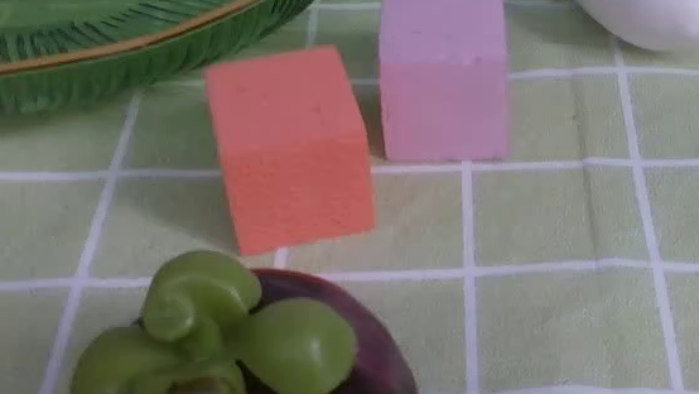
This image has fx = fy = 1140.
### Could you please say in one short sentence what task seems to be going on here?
The exact task isn't clear, but it may involve picking up or arranging objects on a tablecloth.

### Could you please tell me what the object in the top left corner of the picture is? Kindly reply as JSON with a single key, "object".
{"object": "green leaf-patterned dish or tray with a tan rim"}

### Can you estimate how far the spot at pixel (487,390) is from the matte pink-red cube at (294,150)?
7.3 centimetres.

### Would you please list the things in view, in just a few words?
Two cubes, mangosteen-like fruit, green dish, white object, checked cloth

